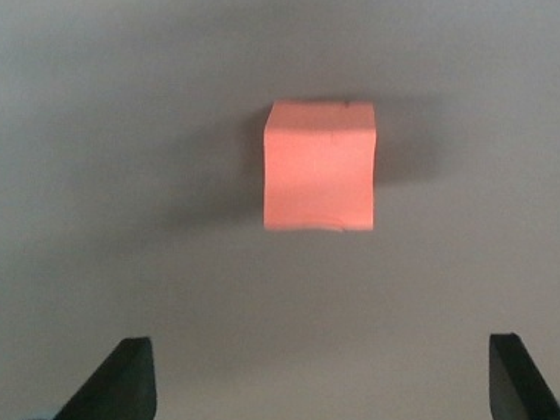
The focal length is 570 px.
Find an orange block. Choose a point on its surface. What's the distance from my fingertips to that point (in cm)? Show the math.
Where the fingertips would meet: at (322, 345), depth ≈ 16.4 cm
Orange block: at (319, 142), depth ≈ 32.3 cm
Forward = object depth - fingertip depth = 32.3 - 16.4 = 15.9 cm
Right of the fingertips ≈ -1.3 cm
Down from the fingertips ≈ -5.7 cm
Distance = √(forward² + right² + down²) = √(15.9² + (-1.3)² + (-5.7)²) = 16.9 cm
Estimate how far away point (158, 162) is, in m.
0.383
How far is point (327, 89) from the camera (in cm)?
37.0
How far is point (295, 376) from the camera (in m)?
0.442
